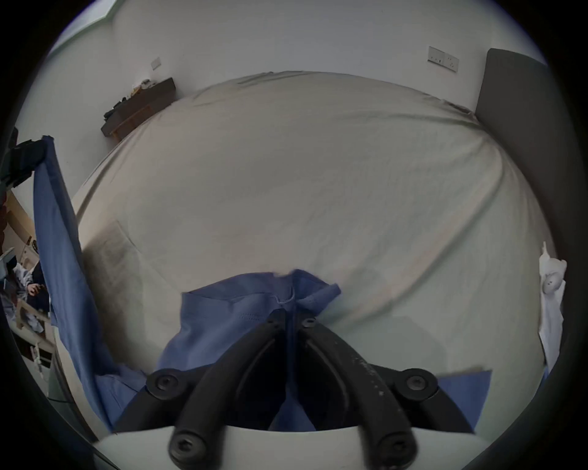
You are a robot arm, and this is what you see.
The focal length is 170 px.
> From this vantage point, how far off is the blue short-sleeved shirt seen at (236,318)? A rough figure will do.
Estimated at 111 mm.
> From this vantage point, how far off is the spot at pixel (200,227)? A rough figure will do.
Roughly 161 mm from the viewpoint.
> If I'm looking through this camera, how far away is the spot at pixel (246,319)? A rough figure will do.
It's roughly 110 mm from the lens.
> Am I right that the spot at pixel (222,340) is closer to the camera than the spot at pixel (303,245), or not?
Yes.
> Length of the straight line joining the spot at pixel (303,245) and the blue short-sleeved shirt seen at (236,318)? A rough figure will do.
Close to 76 mm.
